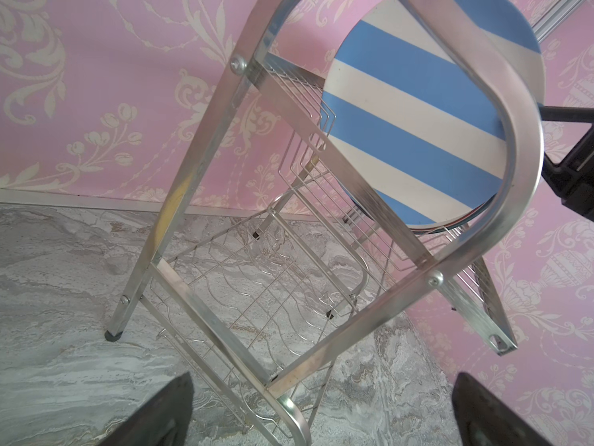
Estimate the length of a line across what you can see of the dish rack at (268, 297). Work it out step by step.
Real size ≈ 26.2 cm
Edge pixels: (182, 162), (502, 308)
Size in pixels = sqrt((502 - 182)^2 + (308 - 162)^2) = 352 px
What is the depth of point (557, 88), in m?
0.666
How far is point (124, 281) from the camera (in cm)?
36.1
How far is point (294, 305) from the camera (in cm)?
54.2
